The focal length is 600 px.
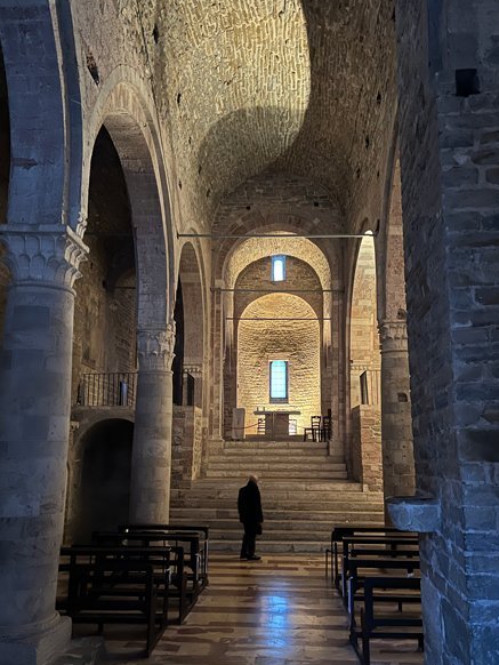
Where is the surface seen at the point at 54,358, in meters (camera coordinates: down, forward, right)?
(0.24, 5.62, -1.81)

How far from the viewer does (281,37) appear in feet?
38.9

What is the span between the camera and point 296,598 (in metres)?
8.10

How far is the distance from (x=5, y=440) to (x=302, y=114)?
11627 mm

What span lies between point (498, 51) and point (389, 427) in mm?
7783

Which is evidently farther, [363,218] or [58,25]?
[363,218]

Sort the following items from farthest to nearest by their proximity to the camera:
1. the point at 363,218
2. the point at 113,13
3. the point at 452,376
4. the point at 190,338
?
the point at 190,338 > the point at 363,218 > the point at 113,13 > the point at 452,376

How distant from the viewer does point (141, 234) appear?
430 inches

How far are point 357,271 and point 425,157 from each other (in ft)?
36.5

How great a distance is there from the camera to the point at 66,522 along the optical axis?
44.2 ft

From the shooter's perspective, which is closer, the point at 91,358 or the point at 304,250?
the point at 91,358

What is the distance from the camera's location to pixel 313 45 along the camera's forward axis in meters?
11.9

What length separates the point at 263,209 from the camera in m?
17.8

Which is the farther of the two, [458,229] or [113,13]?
[113,13]

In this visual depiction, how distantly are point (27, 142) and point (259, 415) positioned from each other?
20296 mm

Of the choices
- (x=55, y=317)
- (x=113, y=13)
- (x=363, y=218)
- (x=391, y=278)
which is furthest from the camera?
(x=363, y=218)

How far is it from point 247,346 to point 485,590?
23056mm

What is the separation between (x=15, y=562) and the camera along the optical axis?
16.9 ft

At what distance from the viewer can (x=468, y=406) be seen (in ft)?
12.3

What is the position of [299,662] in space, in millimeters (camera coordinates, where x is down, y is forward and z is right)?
(3042, 5578, 465)

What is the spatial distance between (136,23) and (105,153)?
4.59m

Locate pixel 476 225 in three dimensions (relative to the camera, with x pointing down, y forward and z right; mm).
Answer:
(-711, 3980, 1514)

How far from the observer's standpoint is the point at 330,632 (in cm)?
653
